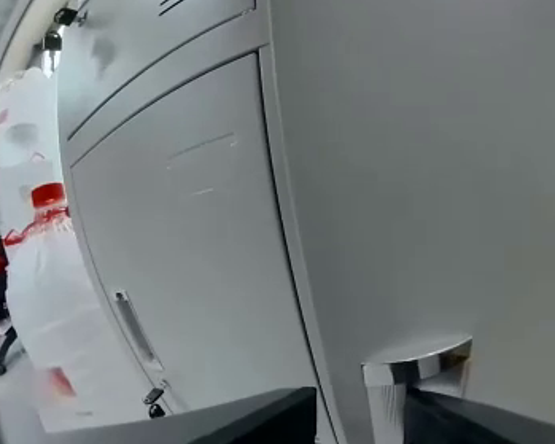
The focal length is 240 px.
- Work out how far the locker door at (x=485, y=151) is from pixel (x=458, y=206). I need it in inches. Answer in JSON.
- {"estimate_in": 1.5}
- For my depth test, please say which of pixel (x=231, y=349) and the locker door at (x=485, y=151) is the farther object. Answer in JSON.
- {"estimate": "pixel (x=231, y=349)"}
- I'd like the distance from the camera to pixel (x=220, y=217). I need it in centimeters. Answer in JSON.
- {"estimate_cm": 17.0}
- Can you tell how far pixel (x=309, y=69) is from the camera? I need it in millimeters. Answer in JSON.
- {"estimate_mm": 127}
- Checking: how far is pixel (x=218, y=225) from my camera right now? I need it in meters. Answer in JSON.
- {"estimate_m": 0.172}
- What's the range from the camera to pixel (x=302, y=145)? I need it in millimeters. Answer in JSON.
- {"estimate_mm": 136}
